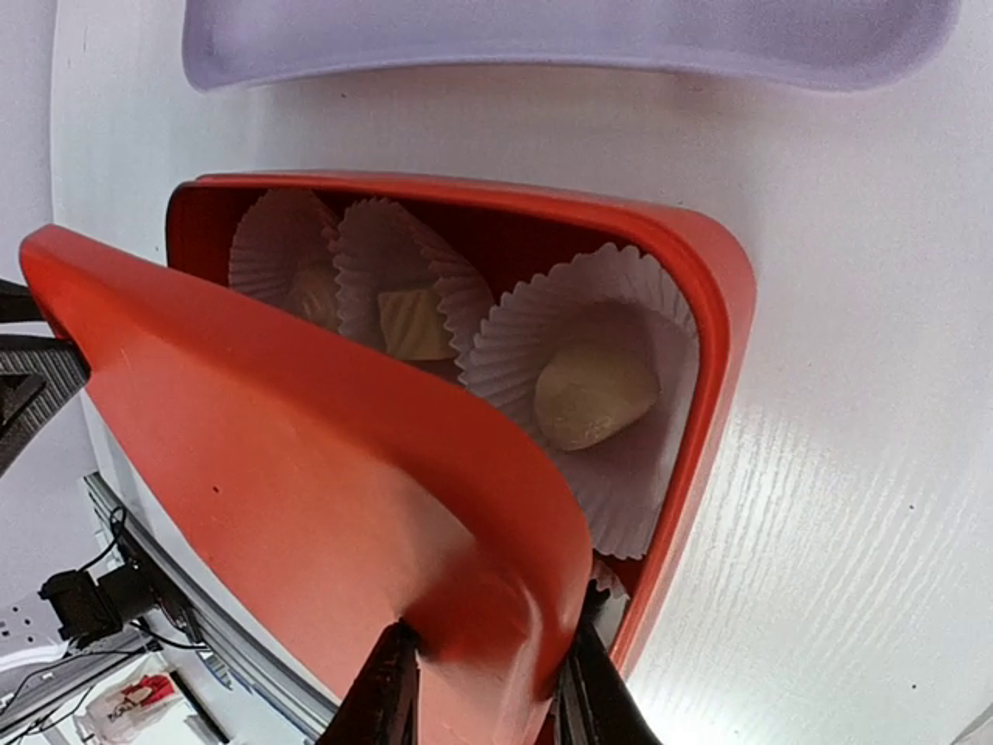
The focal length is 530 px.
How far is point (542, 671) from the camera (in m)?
0.07
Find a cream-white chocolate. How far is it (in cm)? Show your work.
Position in the image: (595, 388)
Edge pixels: (538, 421), (639, 358)
Size in pixels = √((639 − 538)² + (421 − 358)²) = 119 px
True size ≈ 3.4 cm
Depth = focal length × true size / size in pixels = 530 × 3.4 / 119 = 15.1 cm
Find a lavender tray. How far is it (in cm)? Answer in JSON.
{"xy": [843, 45], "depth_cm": 8.9}
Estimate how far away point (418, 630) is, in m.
0.08
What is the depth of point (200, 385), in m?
0.08
